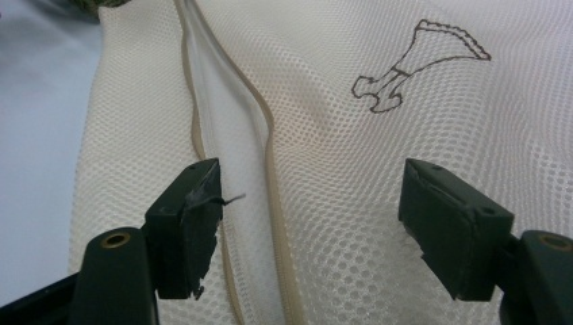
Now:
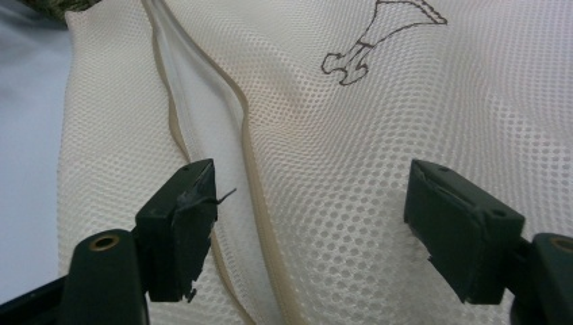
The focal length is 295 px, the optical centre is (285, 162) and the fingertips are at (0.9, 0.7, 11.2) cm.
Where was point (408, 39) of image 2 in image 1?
[448, 73]
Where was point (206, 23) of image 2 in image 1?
[237, 32]
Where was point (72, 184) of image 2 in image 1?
[89, 187]
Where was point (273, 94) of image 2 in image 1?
[300, 113]
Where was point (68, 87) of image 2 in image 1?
[94, 83]
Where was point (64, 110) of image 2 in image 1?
[87, 107]
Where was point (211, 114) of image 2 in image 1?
[234, 127]
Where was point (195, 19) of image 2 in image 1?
[227, 27]
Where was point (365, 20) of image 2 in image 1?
[402, 46]
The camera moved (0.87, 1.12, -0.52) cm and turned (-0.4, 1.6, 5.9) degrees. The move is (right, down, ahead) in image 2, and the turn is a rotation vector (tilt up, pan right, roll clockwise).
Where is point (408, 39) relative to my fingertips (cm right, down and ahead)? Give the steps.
In image 1: (448, 73)
Lens distortion: small
With the camera's turn undone = (448, 73) rotated by (0.4, -1.6, -5.9) degrees = (428, 56)
Disparity in x = 428 - 408 = 20 px
Pixels from centre = 428 - 285 = 143 px
Depth = (focal length × move right - pixels from centre × move ahead) / disparity = (295 × 0.87 - 143 × (-0.52)) / 20 = (256.65 - (-74.36)) / 20 = 331.01 / 20 = 16.6 cm
Right of the camera = (x - centre x) × depth / focal length = (408 - 285) × 16.6 / 295 = 6.9 cm
Down from the camera = (y - centre y) × depth / focal length = (39 - 162) × 16.6 / 295 = -6.9 cm
From the fingertips = (right, down, depth) - fingertips = (6.9, -6.9, 16.6) - (0.9, 0.7, 11.2) = (6.0, -7.6, 5.4) cm
Between the fingers? no
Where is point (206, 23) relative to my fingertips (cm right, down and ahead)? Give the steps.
In image 1: (237, 32)
Lens distortion: small
With the camera's turn undone = (237, 32) rotated by (0.4, -1.6, -5.9) degrees = (215, 35)
Disparity in y = 35 - 23 = 12 px
Pixels from centre = 35 - 162 = -127 px
Depth = (focal length × move down - pixels from centre × move ahead) / disparity = (295 × 1.12 - (-127) × (-0.52)) / 12 = (330.4 - 66.04) / 12 = 264.36 / 12 = 22.0 cm
Right of the camera = (x - centre x) × depth / focal length = (206 - 285) × 22.0 / 295 = -5.9 cm
Down from the camera = (y - centre y) × depth / focal length = (23 - 162) × 22.0 / 295 = -10.4 cm
From the fingertips = (right, down, depth) - fingertips = (-5.9, -10.4, 22.0) - (0.9, 0.7, 11.2) = (-6.8, -11.1, 10.8) cm
Between the fingers? no
